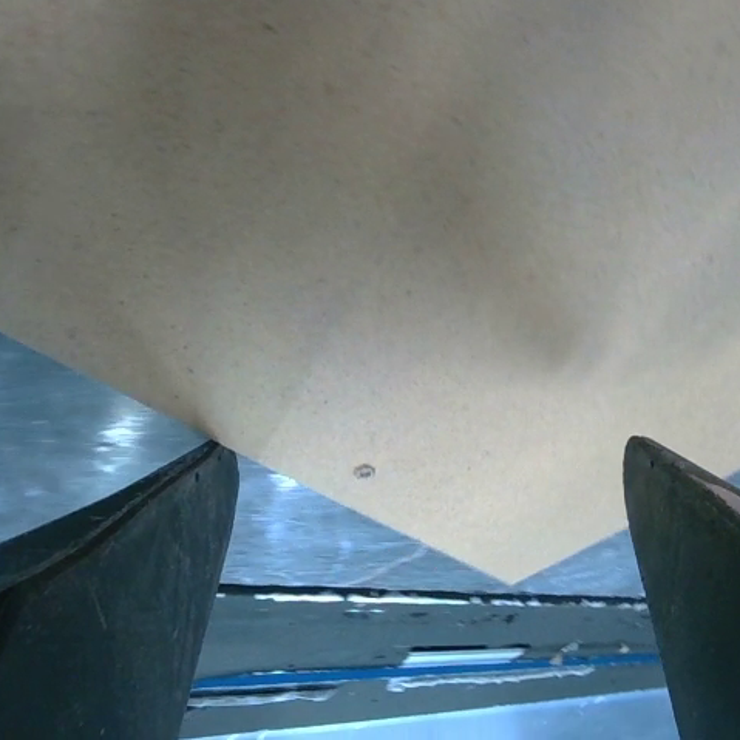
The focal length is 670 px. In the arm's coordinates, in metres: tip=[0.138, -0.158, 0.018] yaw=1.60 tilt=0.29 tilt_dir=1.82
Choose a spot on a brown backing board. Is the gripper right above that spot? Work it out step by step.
Brown backing board: at (445, 238)
Going straight down, the gripper lands at: (414, 419)
Error right in the image ≈ 0.006 m
Error up in the image ≈ 0.051 m
Image right, in the arm's axes = (cos(yaw), sin(yaw)) = (cos(1.60), sin(1.60)) = (-0.029, 1.000)
Image up, in the arm's axes = (-sin(yaw), cos(yaw)) = (-1.000, -0.029)
Move = error right × image right + error up × image up = 0.006 × (-0.029, 1.000) + 0.051 × (-1.000, -0.029) = (-0.051, 0.005) m
Target = tip + move = (0.138, -0.158) + (-0.051, 0.005) = (0.087, -0.153) m
Distance to move = √((-0.051)² + 0.005²) = 0.051 m
Lined up (within 0.02 m)? 0.051 ≥ 0.02, so no
